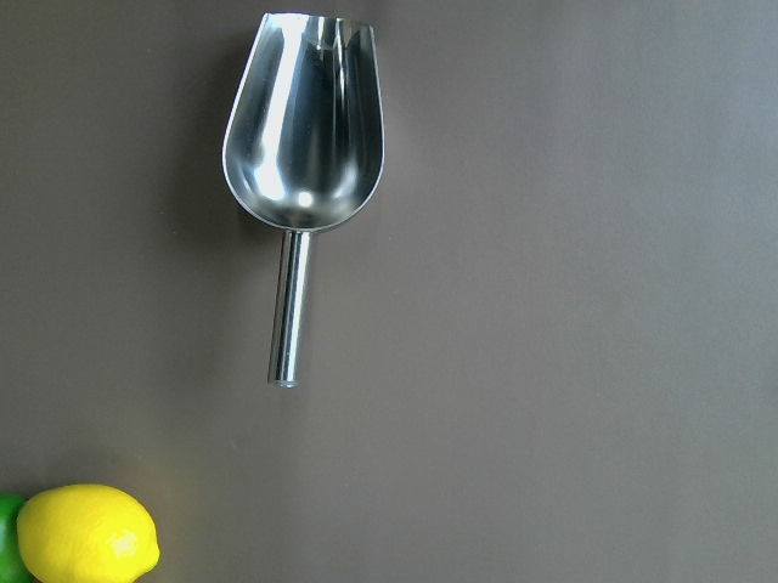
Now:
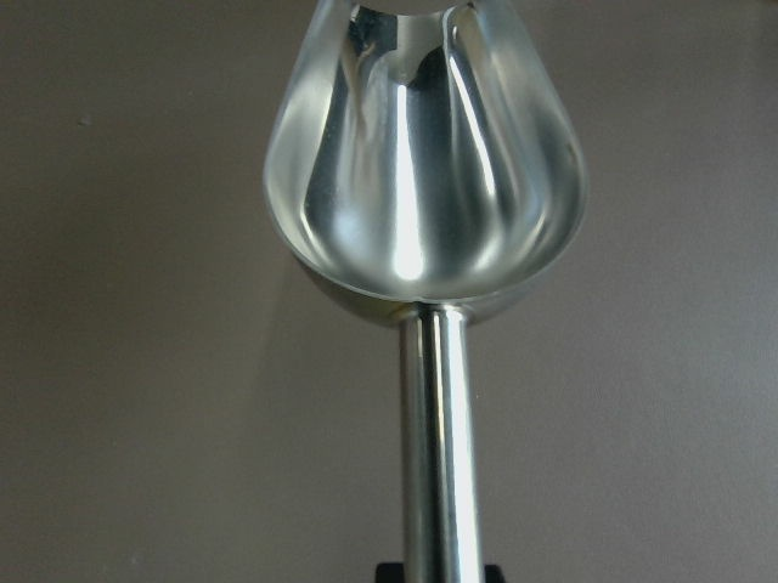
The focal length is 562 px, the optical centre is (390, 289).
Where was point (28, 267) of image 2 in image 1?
out of view
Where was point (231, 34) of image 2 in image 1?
out of view
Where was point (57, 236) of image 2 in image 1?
out of view
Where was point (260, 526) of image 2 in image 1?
[56, 349]
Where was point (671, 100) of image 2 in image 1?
out of view
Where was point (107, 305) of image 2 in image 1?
out of view
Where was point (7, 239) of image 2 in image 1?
out of view
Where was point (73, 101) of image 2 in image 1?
out of view
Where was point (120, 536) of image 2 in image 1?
out of view
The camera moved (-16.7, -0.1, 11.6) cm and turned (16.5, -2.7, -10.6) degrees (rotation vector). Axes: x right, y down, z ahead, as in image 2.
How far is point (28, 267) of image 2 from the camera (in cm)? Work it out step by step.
In image 1: out of view, so can't triangulate
Depth ~ 28.9 cm
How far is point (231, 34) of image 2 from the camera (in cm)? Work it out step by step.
In image 1: out of view, so can't triangulate
Depth ~ 31.1 cm
